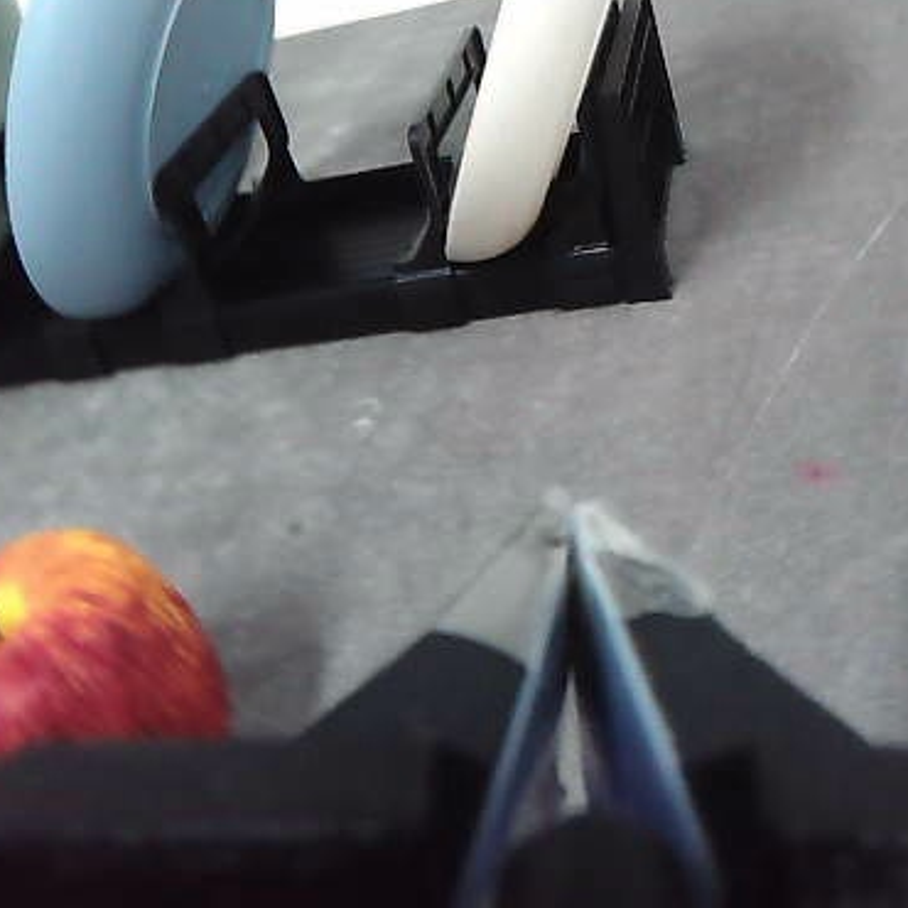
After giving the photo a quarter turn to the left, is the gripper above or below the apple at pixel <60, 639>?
above
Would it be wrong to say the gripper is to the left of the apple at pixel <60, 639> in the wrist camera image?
yes
